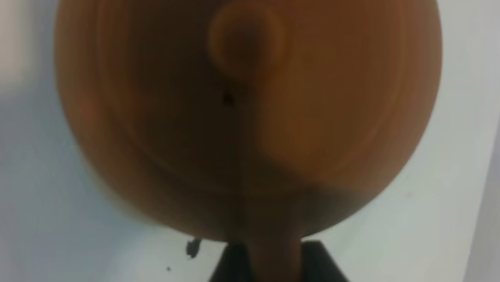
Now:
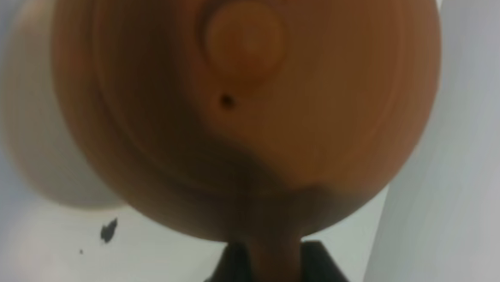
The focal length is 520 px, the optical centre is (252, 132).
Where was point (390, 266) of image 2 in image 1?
[492, 269]
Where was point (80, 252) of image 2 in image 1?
[168, 269]
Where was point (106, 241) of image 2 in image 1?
[192, 256]
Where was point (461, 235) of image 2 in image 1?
out of view
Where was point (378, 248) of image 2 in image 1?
[477, 251]
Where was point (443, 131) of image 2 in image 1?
out of view
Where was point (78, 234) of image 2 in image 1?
[165, 252]
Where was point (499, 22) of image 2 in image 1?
out of view
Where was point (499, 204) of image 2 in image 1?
out of view
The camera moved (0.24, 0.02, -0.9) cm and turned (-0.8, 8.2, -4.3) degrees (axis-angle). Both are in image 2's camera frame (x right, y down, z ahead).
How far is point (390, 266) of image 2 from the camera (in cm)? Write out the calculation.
In image 1: (492, 269)
Lens distortion: small
Corrected for the turn = (492, 269) rotated by (0.8, -8.2, 4.3) degrees = (396, 268)
Shift in x = 396 - 390 = 6 px, too small to triangulate
Depth by eye ≈ 49.6 cm
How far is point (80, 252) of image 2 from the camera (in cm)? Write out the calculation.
In image 1: (168, 269)
Lens distortion: small
Corrected for the turn = (168, 269) rotated by (0.8, -8.2, 4.3) degrees = (80, 256)
Shift in y = 256 - 252 = 4 px, too small to triangulate
Depth by eye ≈ 22.6 cm
